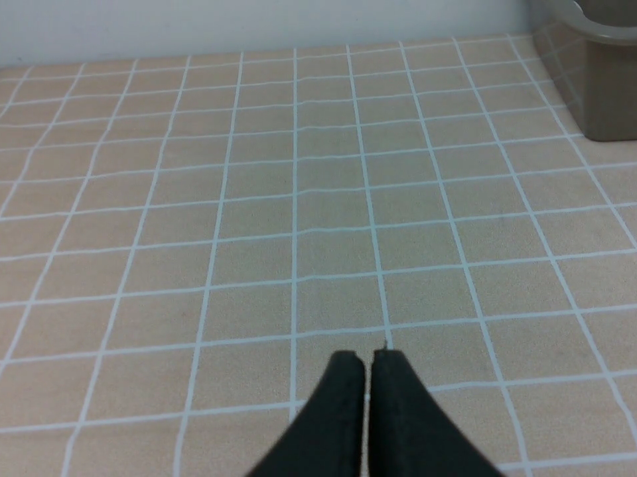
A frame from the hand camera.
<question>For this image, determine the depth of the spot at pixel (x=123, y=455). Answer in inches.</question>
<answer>10.5 inches, roughly.</answer>
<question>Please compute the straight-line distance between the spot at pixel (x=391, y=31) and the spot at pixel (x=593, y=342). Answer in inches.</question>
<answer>Approximately 14.4 inches.</answer>
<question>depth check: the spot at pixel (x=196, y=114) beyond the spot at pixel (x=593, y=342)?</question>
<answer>yep</answer>
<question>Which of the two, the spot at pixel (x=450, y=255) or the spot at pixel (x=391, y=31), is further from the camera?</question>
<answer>The spot at pixel (x=391, y=31) is the farther one.</answer>
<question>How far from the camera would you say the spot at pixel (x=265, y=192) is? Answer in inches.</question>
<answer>It's about 15.7 inches away.</answer>
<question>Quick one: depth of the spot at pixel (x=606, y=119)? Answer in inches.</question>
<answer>Maybe 15.1 inches.</answer>
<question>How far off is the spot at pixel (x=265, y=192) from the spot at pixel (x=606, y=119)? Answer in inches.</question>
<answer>My estimate is 9.0 inches.</answer>
